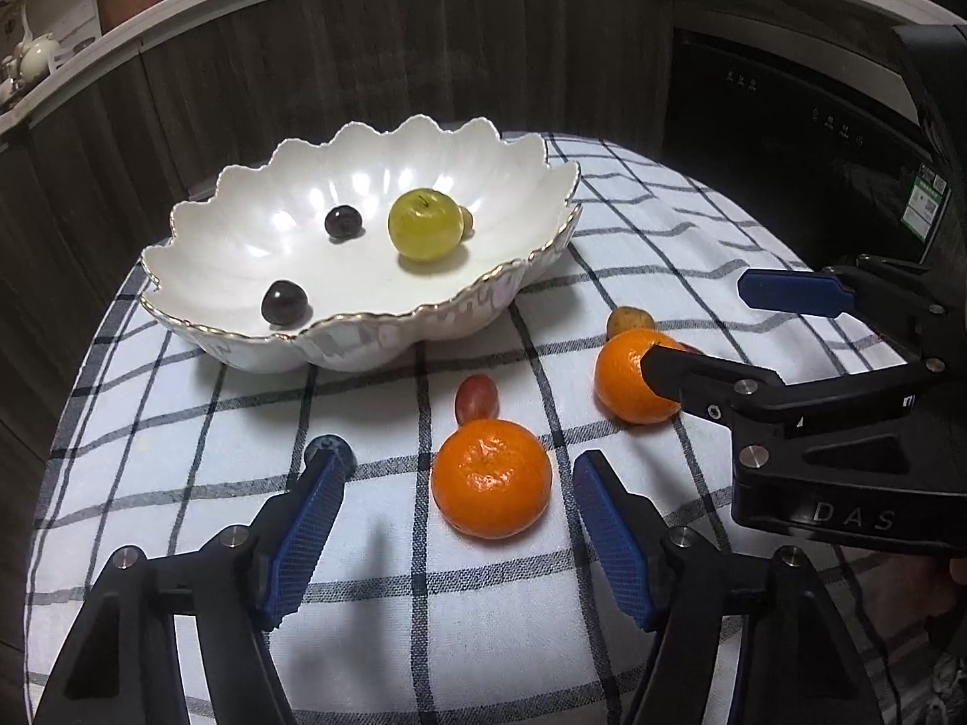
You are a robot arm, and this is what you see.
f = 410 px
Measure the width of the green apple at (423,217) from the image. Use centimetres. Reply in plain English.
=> The green apple at (423,217) is roughly 4.7 centimetres across.
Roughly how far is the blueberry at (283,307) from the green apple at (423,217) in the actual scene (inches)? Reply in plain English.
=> Measured point to point, the blueberry at (283,307) and the green apple at (423,217) are 3.9 inches apart.
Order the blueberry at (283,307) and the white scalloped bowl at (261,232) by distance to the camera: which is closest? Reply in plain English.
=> Of the blueberry at (283,307) and the white scalloped bowl at (261,232), the shallower in depth is the blueberry.
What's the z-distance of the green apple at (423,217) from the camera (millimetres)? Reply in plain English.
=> In camera coordinates, the green apple at (423,217) has a depth of 238 millimetres.
